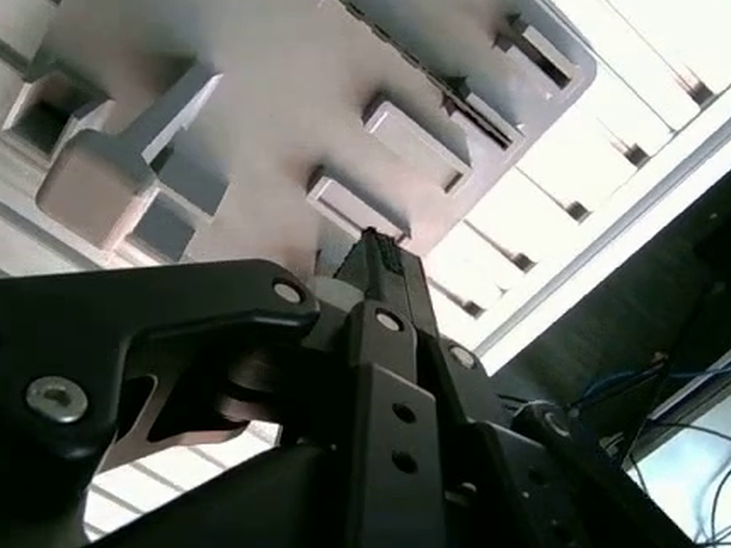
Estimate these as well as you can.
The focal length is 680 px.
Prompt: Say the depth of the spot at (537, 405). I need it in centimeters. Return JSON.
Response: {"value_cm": 12.4}

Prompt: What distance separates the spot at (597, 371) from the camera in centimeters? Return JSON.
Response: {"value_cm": 144.9}

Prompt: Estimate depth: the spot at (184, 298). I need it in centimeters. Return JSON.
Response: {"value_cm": 10.1}

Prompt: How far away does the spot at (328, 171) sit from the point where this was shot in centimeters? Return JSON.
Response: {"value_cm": 34.9}

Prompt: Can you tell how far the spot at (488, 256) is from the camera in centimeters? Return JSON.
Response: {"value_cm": 38.2}

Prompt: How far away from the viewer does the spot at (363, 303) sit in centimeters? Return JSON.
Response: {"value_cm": 12.6}

